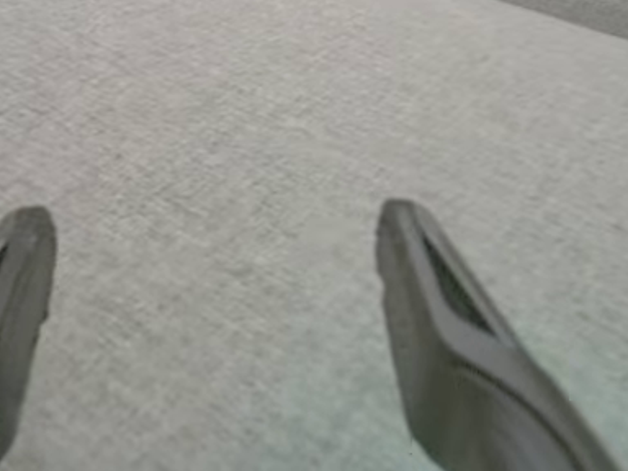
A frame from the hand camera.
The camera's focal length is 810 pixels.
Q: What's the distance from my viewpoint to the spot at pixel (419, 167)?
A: 16.6 cm
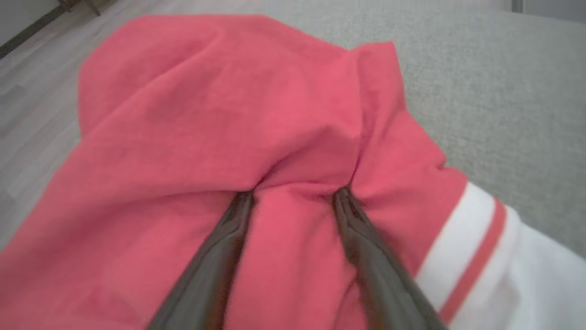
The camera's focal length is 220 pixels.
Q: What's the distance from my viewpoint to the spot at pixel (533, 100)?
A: 10.2 cm
